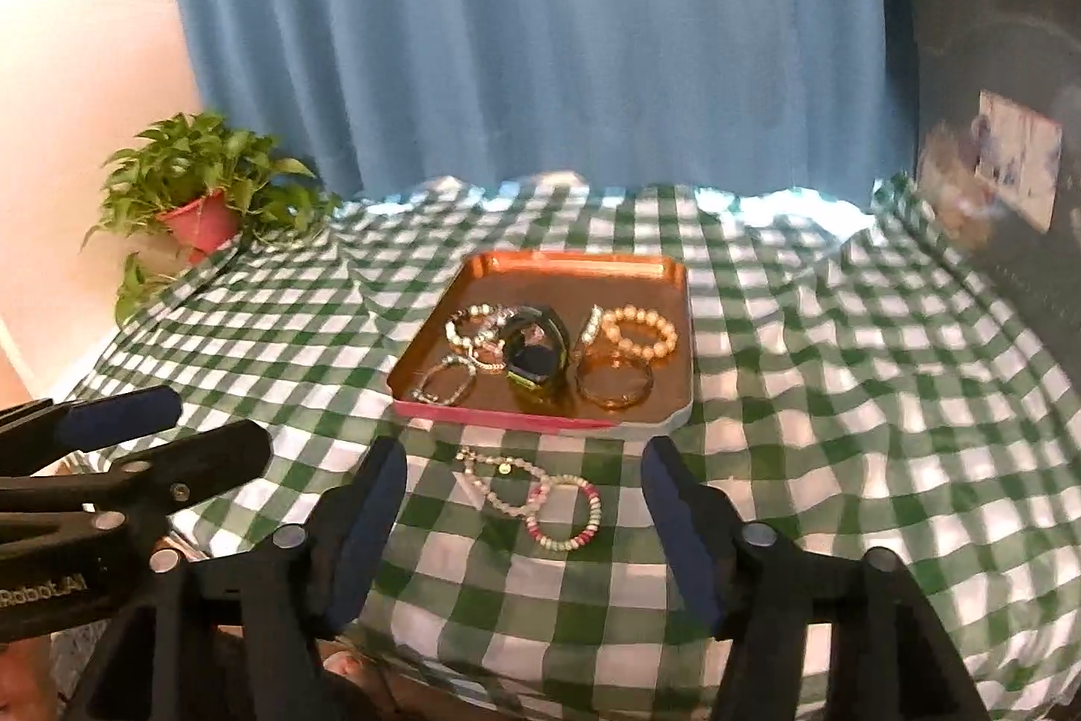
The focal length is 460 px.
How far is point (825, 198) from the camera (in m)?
0.559
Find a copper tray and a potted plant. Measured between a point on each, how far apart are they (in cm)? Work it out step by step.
Copper tray: pixel (561, 280), depth ≈ 50.7 cm
Potted plant: pixel (199, 155), depth ≈ 58.5 cm
Offset in the image plane ≈ 62.2 cm
Depth offset = 58.5 - 50.7 = 7.8 cm
Distance = sqrt(offset in the image plane^2 + depth offset^2) = sqrt(62.2^2 + 7.8^2) = 62.7 cm
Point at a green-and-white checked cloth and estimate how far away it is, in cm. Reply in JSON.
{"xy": [877, 402], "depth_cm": 27.3}
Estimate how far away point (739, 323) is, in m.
0.400
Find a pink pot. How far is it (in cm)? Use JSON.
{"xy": [203, 222], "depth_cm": 63.1}
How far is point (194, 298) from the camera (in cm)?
63.0
